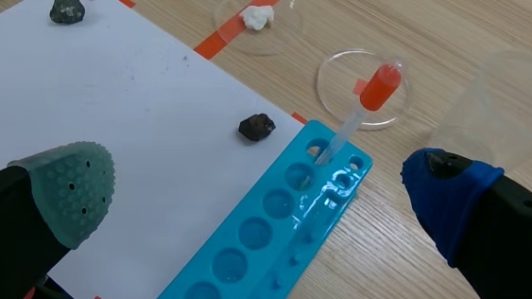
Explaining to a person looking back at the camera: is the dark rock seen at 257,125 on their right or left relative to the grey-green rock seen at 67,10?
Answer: left
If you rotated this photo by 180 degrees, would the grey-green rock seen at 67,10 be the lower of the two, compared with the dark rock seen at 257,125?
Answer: yes
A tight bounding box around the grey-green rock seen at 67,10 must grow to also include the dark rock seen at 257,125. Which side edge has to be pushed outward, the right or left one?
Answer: right
